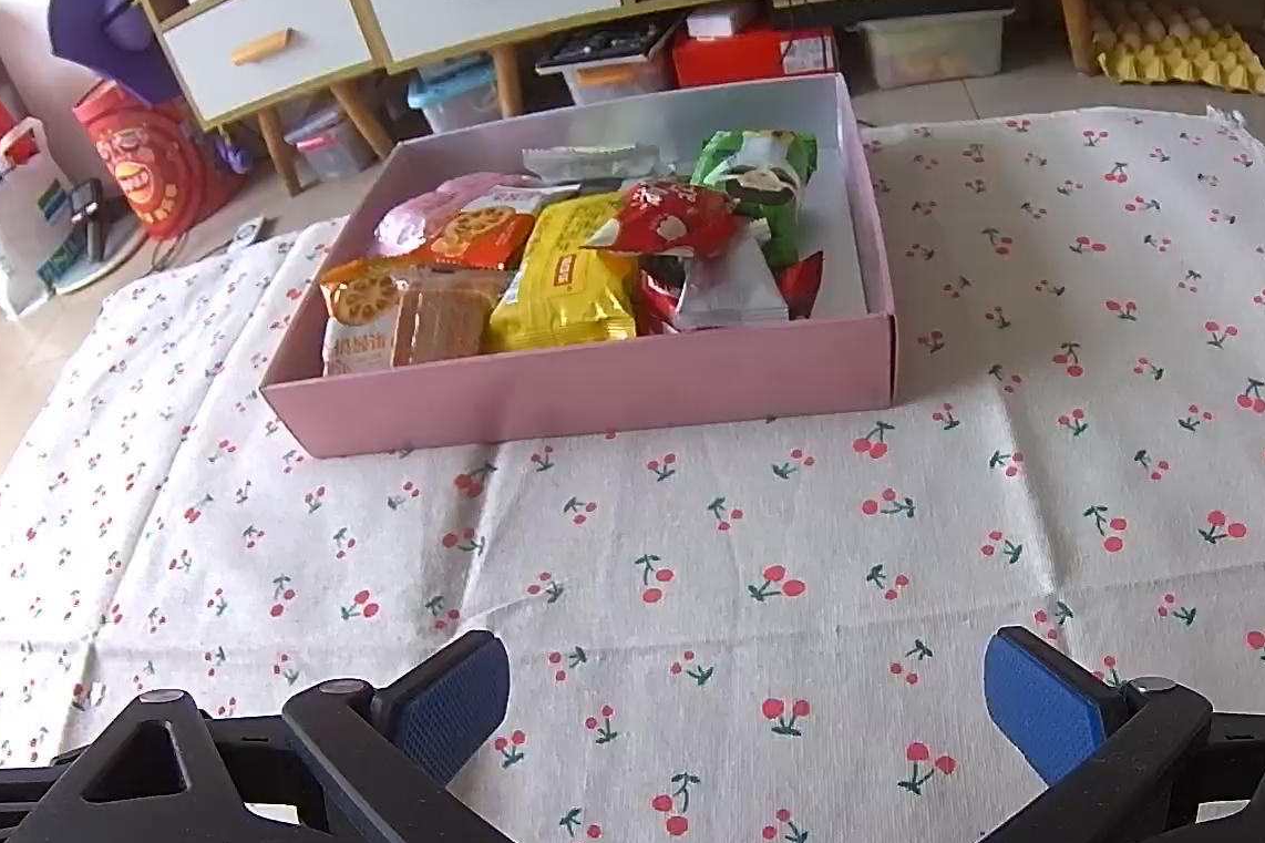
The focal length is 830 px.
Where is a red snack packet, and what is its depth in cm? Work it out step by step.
Pixel: (662, 218)
Endpoints: (616, 215), (739, 224)
Apparent span = √((739 - 616)² + (224 - 215)²) = 123 px
Physical span ≈ 4.4 cm
Distance from the camera = focal length × physical span / apparent span = 830 × 4.4 / 123 = 29.7 cm
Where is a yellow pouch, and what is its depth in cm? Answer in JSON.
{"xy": [569, 294], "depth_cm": 29.3}
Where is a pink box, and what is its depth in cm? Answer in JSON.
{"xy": [829, 363], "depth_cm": 28.5}
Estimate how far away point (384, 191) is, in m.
0.397
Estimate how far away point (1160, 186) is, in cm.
36.1
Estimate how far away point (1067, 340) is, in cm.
30.9
